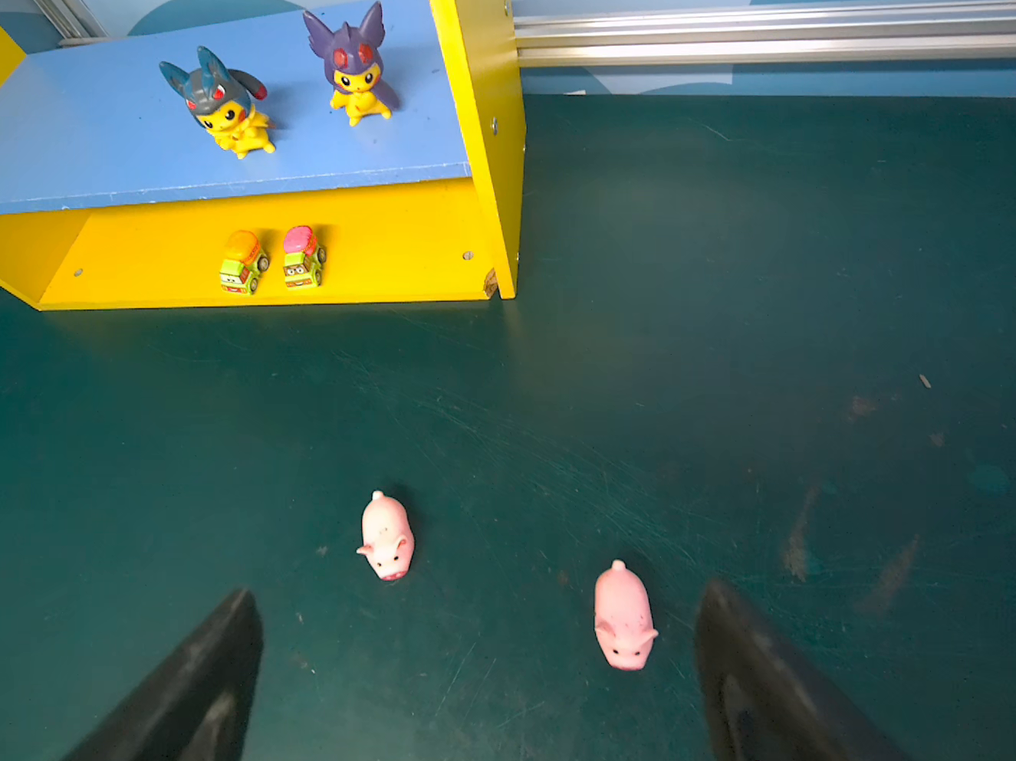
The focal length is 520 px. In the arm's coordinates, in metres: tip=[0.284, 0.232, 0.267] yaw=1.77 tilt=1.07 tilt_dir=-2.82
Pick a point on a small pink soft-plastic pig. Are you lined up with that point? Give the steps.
Small pink soft-plastic pig: at (626, 631)
Going straight down, the gripper lands at: (554, 679)
Gap right in the image ≈ 0.043 m
Gap up in the image ≈ 0.021 m
Image right, in the arm's axes = (cos(yaw), sin(yaw)) = (cos(1.77), sin(1.77)) = (-0.198, 0.980)
Image up, in the arm's axes = (-sin(yaw), cos(yaw)) = (-0.980, -0.198)
Move = gap right × image right + gap up × image up = 0.043 × (-0.198, 0.980) + 0.021 × (-0.980, -0.198) = (-0.029, 0.038) m
New position = tip + move = (0.284, 0.232) + (-0.029, 0.038) = (0.255, 0.270) m
Distance to move = √((-0.029)² + 0.038²) = 0.048 m
Lined up (within 0.02 m)? 0.048 ≥ 0.02, so no
